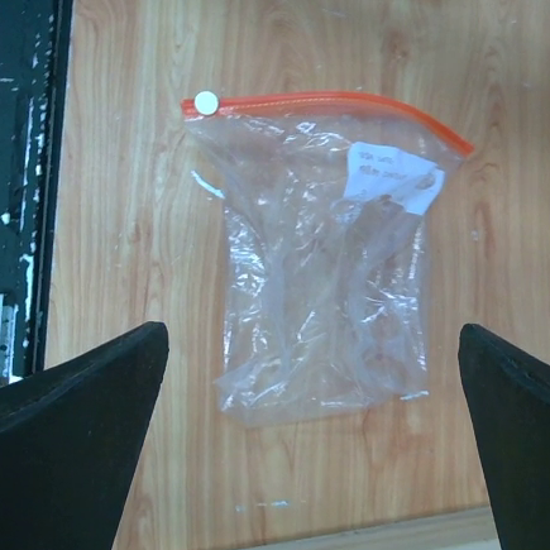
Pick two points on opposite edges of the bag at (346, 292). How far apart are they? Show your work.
Physical size: about 25.2 cm
Edge pixels: (322, 93), (361, 409)
Apparent size = sqrt((361 - 322)^2 + (409 - 93)^2) = 318 px
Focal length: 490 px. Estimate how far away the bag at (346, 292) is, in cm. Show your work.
Distance from the camera = focal length * physical size / apparent size = 490 * 25.2 / 318 = 38.8 cm
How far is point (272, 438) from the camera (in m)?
0.396
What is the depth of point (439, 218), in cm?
44.9
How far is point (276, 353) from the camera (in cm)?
38.7
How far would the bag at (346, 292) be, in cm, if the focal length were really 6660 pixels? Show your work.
Distance from the camera = focal length * physical size / apparent size = 6660 * 25.2 / 318 = 527.8 cm
